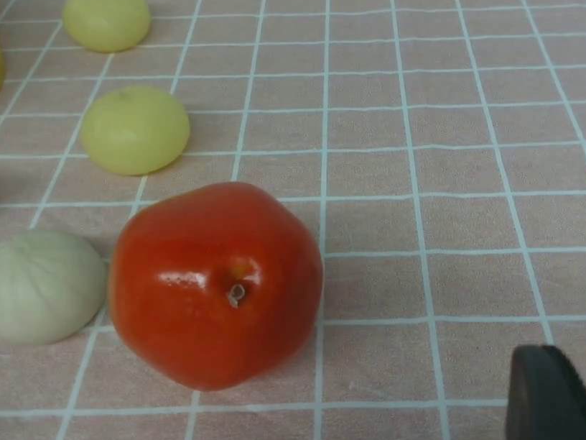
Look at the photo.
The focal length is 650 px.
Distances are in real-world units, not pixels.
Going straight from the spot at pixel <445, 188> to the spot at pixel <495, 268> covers 0.061 m.
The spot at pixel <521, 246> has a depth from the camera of 0.312 m.
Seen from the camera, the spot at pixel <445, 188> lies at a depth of 0.346 m.
